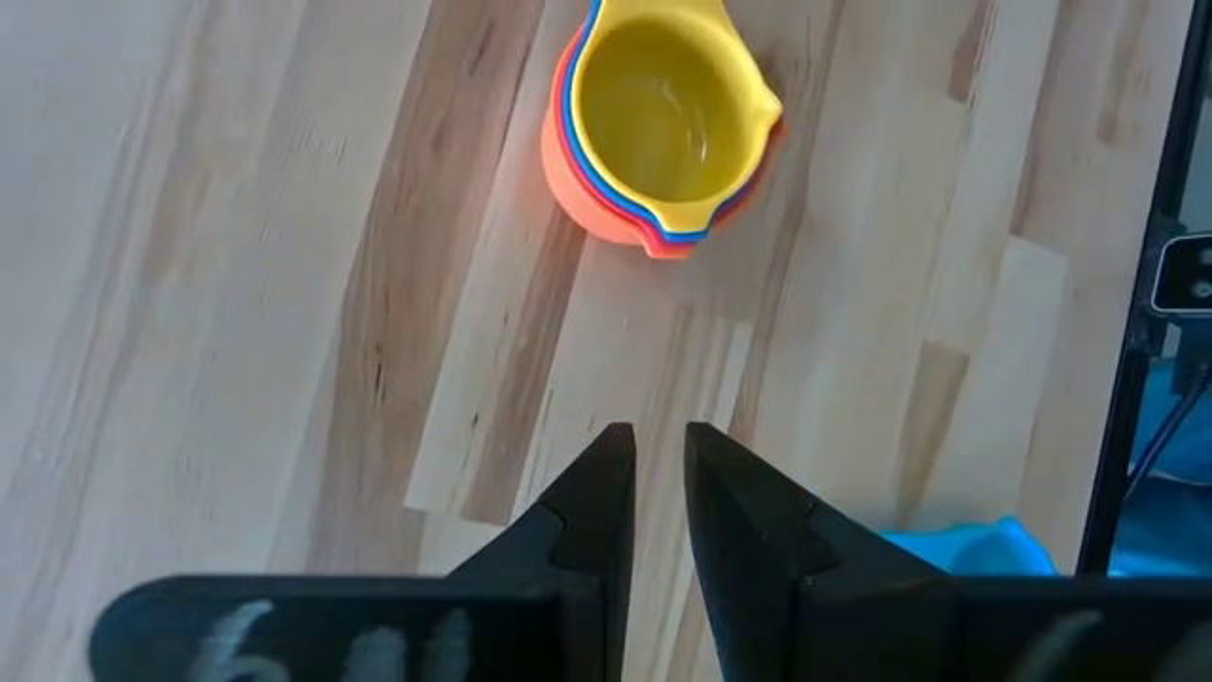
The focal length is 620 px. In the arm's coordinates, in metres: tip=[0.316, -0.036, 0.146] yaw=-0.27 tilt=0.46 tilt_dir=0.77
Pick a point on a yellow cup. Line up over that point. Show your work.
Yellow cup: pixel (675, 103)
Where the gripper would land: (545, 407)
Error right in the image ≈ 0.048 m
Error up in the image ≈ 0.124 m
Image right, in the arm's axes = (cos(yaw), sin(yaw)) = (cos(-0.27), sin(-0.27)) = (0.964, -0.267)
Image up, in the arm's axes = (-sin(yaw), cos(yaw)) = (0.267, 0.964)
Move = error right × image right + error up × image up = 0.048 × (0.964, -0.267) + 0.124 × (0.267, 0.964) = (0.079, 0.107) m
New position = tip + move = (0.316, -0.036) + (0.079, 0.107) = (0.395, 0.071) m
Length of the move = √(0.079² + 0.107²) = 0.133 m
Lined up to begin with (within 0.02 m)? 0.133 ≥ 0.02, so no
